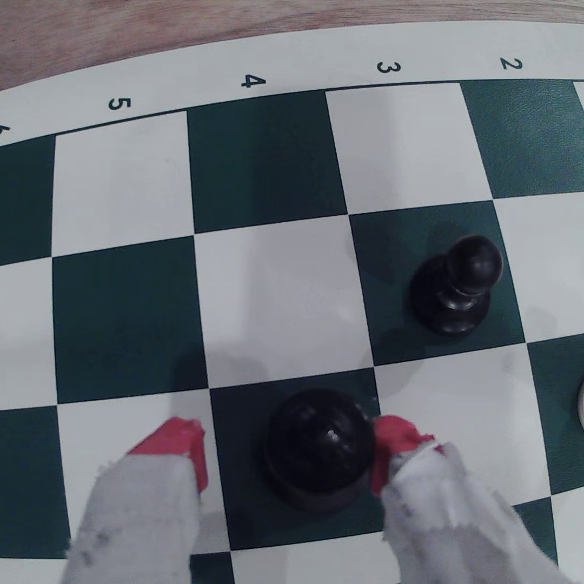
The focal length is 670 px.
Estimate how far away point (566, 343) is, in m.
0.150
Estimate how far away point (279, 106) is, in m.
0.168
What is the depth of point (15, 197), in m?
0.160
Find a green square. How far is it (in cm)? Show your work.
Position in the image: (263, 154)
Edge pixels: (190, 169), (335, 151)
Size in pixels = √((335 − 190)² + (169 − 151)²) = 146 px
Real size ≈ 3.6 cm
Distance from the camera = focal length × real size / size in pixels = 670 × 3.6 / 146 = 16.5 cm
